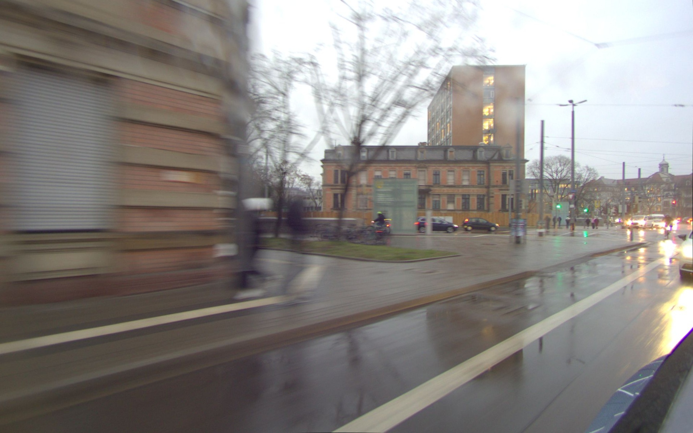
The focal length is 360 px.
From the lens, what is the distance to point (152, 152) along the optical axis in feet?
19.6

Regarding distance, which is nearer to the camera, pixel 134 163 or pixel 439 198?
pixel 134 163

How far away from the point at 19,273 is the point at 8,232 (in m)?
0.57

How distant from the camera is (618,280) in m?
8.47

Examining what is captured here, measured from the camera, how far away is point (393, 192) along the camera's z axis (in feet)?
88.7

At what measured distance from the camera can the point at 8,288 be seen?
15.9 feet

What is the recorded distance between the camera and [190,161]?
21.0 feet

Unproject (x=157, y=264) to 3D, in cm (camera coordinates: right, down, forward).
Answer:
(-313, 86, 610)

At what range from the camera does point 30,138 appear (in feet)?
17.1

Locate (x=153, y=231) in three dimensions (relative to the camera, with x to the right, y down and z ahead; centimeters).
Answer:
(-315, 30, 600)

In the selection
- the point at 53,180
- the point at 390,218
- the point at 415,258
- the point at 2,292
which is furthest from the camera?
the point at 390,218

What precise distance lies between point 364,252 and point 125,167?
8536 mm

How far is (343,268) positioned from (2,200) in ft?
20.9

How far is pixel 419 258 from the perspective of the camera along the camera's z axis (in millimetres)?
11416

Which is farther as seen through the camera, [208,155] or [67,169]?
[208,155]

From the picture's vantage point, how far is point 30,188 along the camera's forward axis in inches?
205

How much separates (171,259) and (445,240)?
644 inches

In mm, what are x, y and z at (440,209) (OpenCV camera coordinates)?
(17559, -462, 63494)

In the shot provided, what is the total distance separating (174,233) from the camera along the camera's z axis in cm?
620

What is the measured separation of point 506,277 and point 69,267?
347 inches

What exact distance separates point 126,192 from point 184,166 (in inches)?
40.5

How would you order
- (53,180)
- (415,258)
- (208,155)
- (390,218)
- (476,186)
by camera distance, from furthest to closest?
(476,186)
(390,218)
(415,258)
(208,155)
(53,180)

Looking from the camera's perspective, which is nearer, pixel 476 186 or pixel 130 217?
pixel 130 217
